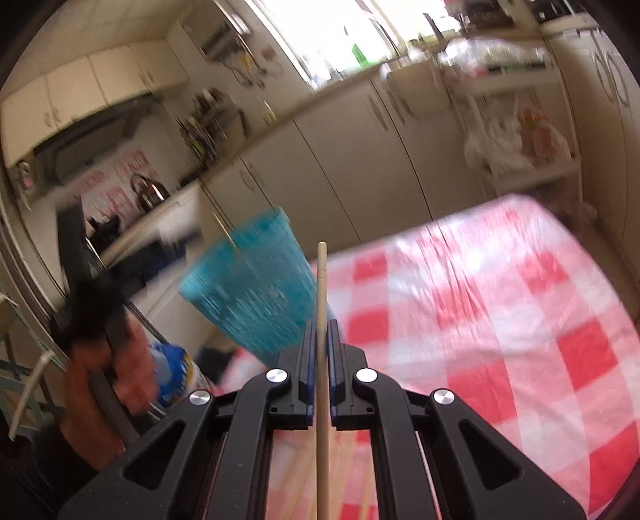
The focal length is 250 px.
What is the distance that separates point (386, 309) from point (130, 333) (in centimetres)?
27.7

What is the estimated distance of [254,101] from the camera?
1411mm

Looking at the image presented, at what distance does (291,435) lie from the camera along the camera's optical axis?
8.23 inches

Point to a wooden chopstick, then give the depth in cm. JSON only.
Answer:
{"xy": [321, 320], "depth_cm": 13.0}

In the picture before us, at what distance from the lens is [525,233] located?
0.810 ft

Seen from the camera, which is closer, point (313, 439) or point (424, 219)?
point (313, 439)

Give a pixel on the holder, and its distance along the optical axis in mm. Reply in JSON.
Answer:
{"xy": [256, 288], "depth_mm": 200}

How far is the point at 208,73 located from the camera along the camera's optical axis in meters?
1.31

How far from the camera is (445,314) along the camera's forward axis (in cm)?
24.1

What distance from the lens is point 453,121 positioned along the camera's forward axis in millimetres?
693

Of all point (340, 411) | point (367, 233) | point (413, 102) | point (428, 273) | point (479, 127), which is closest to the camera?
point (340, 411)

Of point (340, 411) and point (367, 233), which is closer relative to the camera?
point (340, 411)

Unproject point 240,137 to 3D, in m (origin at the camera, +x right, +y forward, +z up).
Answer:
(-0.591, 1.542, 0.948)

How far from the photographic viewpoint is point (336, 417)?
6.6cm

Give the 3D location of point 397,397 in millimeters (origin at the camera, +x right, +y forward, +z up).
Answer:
(23, 66, -40)

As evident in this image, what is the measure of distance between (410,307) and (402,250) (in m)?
0.12

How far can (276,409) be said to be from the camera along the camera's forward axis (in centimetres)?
6.8

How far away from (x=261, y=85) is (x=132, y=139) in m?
1.17

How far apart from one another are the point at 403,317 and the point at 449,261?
0.341 ft
